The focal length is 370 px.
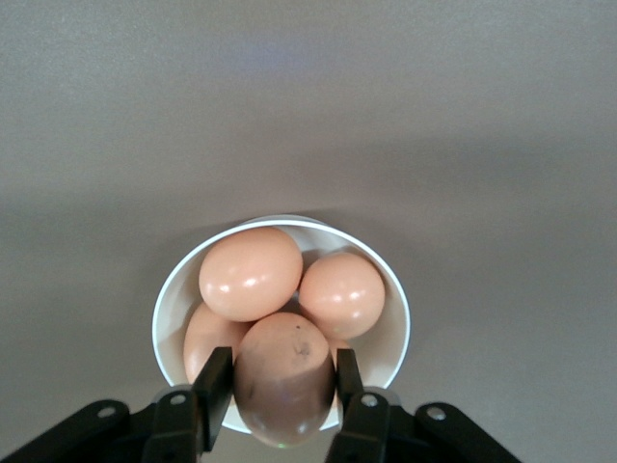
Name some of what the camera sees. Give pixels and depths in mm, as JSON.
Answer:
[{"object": "egg", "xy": [284, 377], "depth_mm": 134}, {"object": "bowl", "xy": [395, 333], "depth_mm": 186}]

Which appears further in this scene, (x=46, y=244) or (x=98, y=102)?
(x=46, y=244)

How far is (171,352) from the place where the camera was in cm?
18.0

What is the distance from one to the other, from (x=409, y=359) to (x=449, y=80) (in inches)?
6.48

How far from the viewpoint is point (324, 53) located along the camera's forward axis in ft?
0.571

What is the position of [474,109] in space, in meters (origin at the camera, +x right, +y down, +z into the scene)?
(0.083, -0.062, 0.187)

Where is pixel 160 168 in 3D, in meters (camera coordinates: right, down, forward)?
(-0.075, -0.032, 0.187)

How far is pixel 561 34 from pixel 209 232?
7.90 inches

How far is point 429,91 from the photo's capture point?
0.183 meters

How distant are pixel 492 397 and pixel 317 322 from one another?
0.160 m

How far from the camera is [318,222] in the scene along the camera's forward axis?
197mm

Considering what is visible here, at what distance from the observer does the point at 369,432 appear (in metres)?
0.099

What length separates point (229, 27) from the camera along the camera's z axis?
0.168 meters

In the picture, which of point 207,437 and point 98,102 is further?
point 98,102

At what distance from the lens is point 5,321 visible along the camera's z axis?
8.24 inches

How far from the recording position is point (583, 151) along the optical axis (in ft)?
0.652

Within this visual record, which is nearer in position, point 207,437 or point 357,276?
point 207,437
